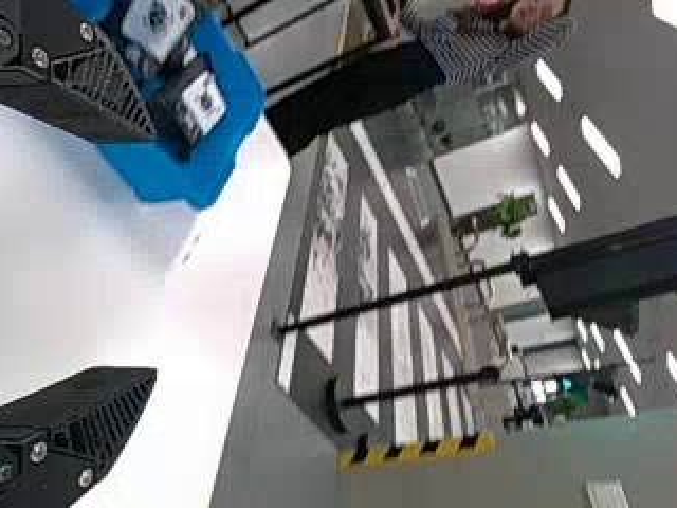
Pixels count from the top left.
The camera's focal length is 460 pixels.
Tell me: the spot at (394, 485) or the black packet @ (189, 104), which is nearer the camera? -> The black packet @ (189, 104)
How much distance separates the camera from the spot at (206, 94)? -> 0.56 m
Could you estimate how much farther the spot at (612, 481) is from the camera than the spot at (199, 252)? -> 1.30 m
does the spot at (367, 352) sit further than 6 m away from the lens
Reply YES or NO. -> NO
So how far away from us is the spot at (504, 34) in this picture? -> 1.97 m
